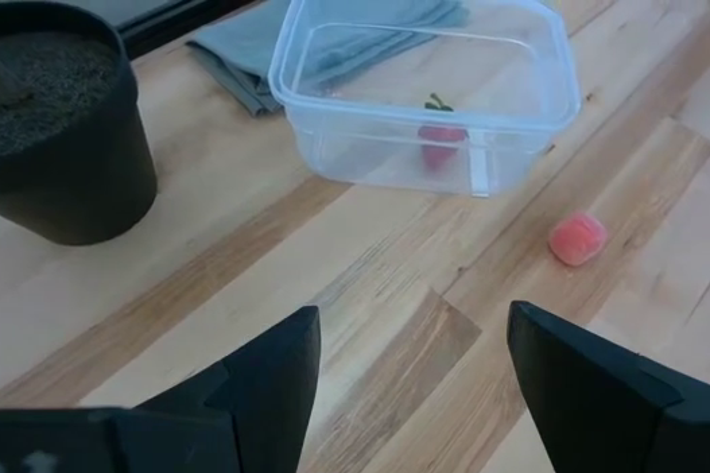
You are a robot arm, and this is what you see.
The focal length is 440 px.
Which side of the strawberry seen at (438, 154), right or left in the camera view, faces away from the potted plant seen at (42, 148)?
Answer: Right
One person says the potted plant seen at (42, 148) is left of the strawberry seen at (438, 154) in the camera view; another says right. Which word did the mistaken person use: left or right?
Answer: Right
